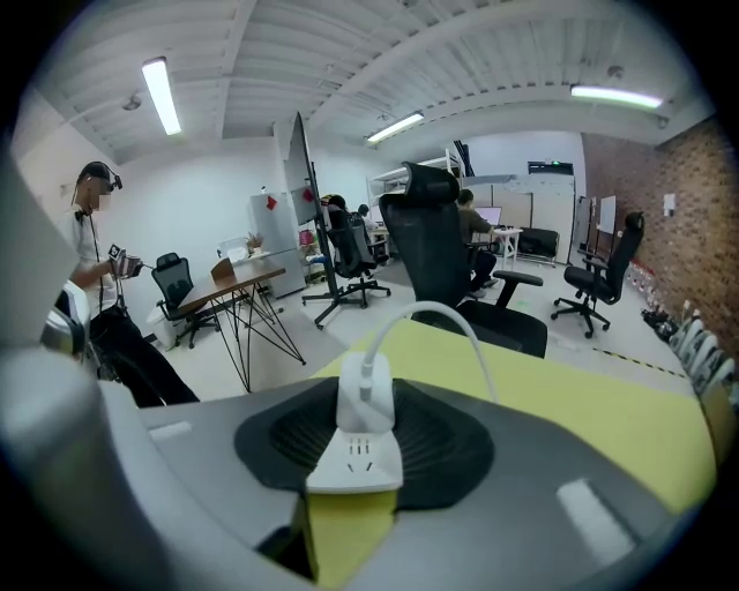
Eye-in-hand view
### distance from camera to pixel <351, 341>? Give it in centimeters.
144.4 centimeters

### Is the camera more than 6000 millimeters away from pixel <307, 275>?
no

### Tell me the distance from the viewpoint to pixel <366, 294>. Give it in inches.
88.3 inches

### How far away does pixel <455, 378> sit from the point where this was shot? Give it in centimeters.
18.9 centimeters

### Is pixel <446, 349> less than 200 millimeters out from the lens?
no

